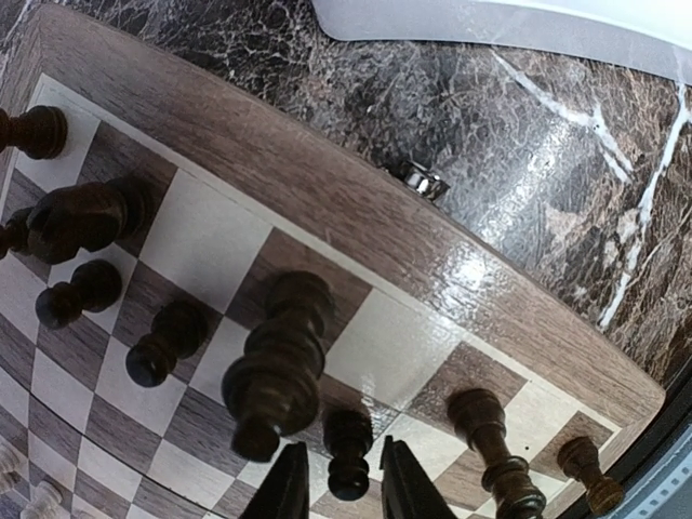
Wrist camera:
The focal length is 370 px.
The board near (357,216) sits 9.3 centimetres from the camera.
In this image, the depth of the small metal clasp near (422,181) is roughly 10.0 centimetres.
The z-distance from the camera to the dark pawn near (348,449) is 9.5 centimetres.
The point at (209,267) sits 9.7 centimetres from the camera.
